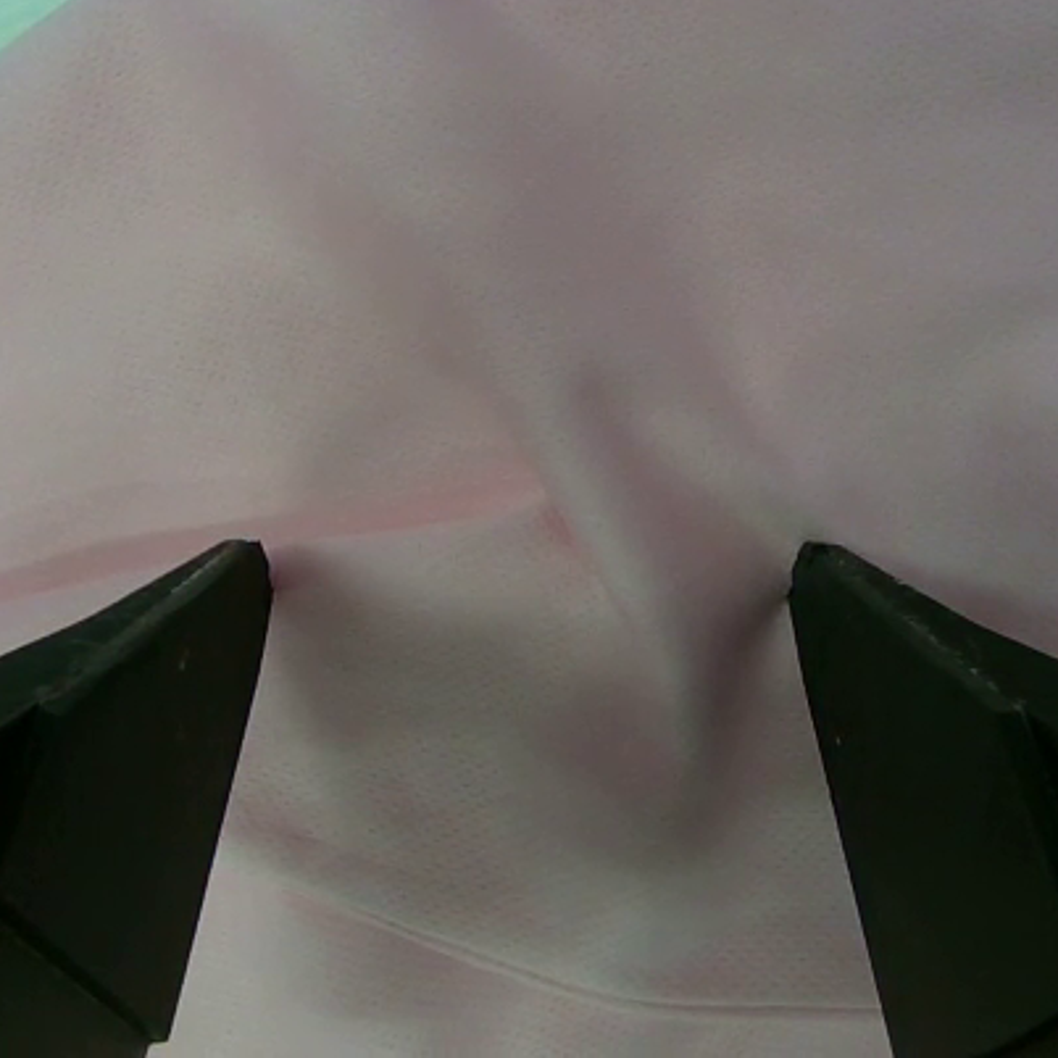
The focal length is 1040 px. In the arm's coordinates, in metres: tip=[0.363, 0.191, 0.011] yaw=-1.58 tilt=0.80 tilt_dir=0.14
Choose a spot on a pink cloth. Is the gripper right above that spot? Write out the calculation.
Pink cloth: at (590, 201)
Where the gripper would land: (531, 560)
Offset right in the picture ≈ 0.010 m
Offset up in the picture ≈ 0.052 m
Picture right, in the arm's axes = (cos(yaw), sin(yaw)) = (cos(-1.58), sin(-1.58)) = (-0.009, -1.000)
Picture up, in the arm's axes = (-sin(yaw), cos(yaw)) = (1.000, -0.009)
Move = offset right · picture right + offset up · picture up = 0.010 · (-0.009, -1.000) + 0.052 · (1.000, -0.009) = (0.052, -0.010) m
Target = tip + move = (0.363, 0.191) + (0.052, -0.010) = (0.415, 0.181) m
Length of the move = √(0.052² + (-0.010)²) = 0.053 m
Lined up (within 0.02 m)? 0.053 ≥ 0.02, so no
